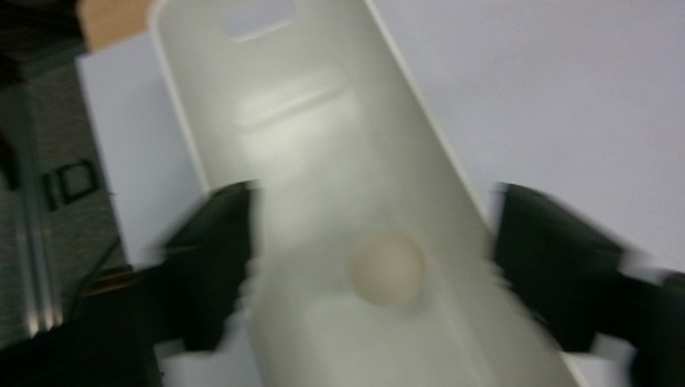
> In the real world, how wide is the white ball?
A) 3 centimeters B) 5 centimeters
B)
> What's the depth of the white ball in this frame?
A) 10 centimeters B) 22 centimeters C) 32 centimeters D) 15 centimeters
B)
